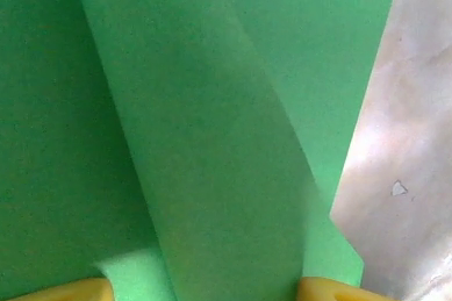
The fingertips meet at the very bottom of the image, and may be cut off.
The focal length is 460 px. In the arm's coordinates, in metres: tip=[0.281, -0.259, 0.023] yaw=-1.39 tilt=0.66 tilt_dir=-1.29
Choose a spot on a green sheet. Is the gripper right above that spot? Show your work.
Green sheet: pixel (236, 47)
Where the gripper would land: (200, 298)
Offset right in the picture ≈ 0.002 m
Offset up in the picture ≈ 0.052 m
Picture right, in the arm's axes = (cos(yaw), sin(yaw)) = (cos(-1.39), sin(-1.39)) = (0.180, -0.984)
Picture up, in the arm's axes = (-sin(yaw), cos(yaw)) = (0.984, 0.180)
Move = offset right × picture right + offset up × picture up = 0.002 × (0.180, -0.984) + 0.052 × (0.984, 0.180) = (0.052, 0.007) m
Goal = tip + move = (0.281, -0.259) + (0.052, 0.007) = (0.333, -0.252) m
Distance to move = √(0.052² + 0.007²) = 0.052 m
Lined up (within 0.02 m)? 0.052 ≥ 0.02, so no
